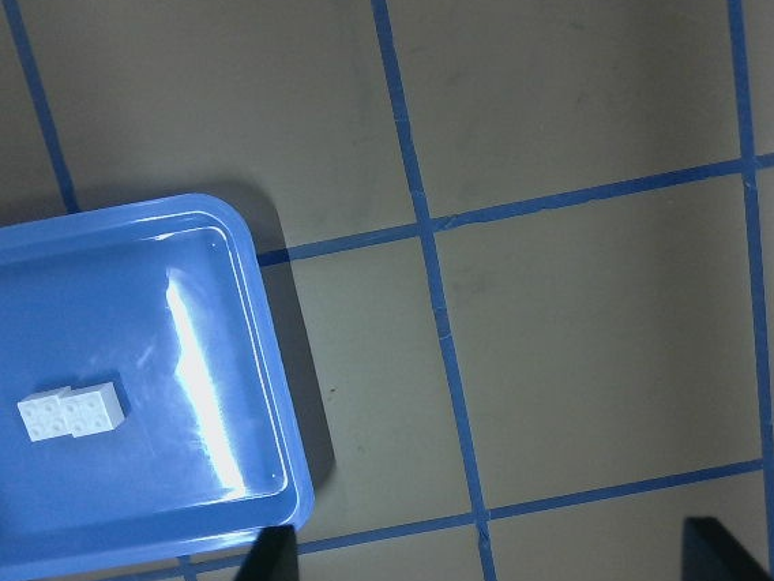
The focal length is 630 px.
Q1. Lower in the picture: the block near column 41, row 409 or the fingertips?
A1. The fingertips.

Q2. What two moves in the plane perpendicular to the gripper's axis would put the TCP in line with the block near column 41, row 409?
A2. 307 mm to the left / 52 mm down.

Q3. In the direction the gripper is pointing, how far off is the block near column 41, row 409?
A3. 302 mm.

